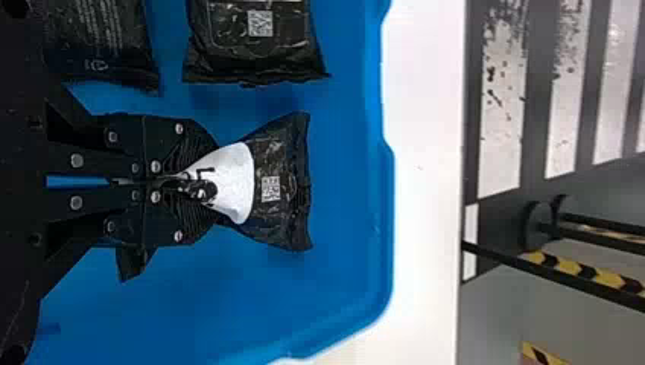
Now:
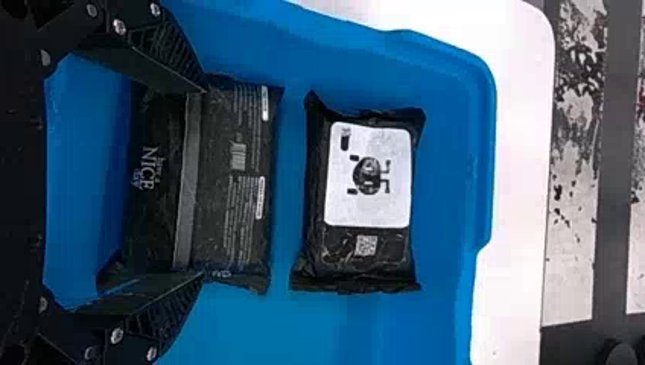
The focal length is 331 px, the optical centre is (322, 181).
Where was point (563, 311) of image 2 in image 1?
[495, 182]
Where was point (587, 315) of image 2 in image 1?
[515, 184]
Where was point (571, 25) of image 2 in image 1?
out of view
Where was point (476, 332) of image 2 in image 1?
[401, 150]
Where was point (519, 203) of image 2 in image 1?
[435, 19]
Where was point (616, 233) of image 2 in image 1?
[540, 108]
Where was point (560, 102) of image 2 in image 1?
out of view
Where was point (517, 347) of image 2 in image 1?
[441, 164]
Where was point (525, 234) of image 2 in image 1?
[443, 54]
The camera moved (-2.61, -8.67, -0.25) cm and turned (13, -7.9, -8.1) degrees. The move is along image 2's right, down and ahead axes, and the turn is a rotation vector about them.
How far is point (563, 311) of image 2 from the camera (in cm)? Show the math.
Same point in image 1: (495, 182)
Lens distortion: small
Corrected for the turn = (495, 182) rotated by (-13, 7.9, 8.1) degrees = (558, 293)
Parallax in y = 293 - 311 = -18 px
Pixels from centre = 293 - 181 = 112 px
Depth = (focal length * move down - pixels from centre * move ahead) / parallax = (331 * (-8.67) - 112 * (-0.25)) / (-18) = (-2869.77 - (-28)) / (-18) = -2841.77 / (-18) = 157.9 cm
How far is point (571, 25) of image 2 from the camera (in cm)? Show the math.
Same point in image 1: out of view, so can't triangulate
Estimated depth: about 159.6 cm
